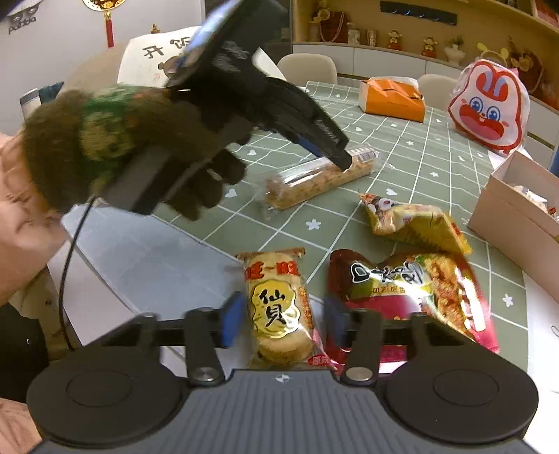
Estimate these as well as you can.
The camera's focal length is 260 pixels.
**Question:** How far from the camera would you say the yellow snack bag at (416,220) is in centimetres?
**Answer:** 18.7 cm.

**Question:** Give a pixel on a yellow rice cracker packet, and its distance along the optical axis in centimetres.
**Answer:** (280,306), 12.2 cm

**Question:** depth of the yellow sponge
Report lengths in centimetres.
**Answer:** This photo doesn't show any yellow sponge.

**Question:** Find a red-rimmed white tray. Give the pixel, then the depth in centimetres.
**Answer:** I can't tell, because I don't see any red-rimmed white tray.

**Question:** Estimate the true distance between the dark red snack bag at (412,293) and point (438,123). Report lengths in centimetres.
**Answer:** 58.7 cm.

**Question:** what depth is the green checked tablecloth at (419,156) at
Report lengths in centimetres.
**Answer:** 36.5 cm.

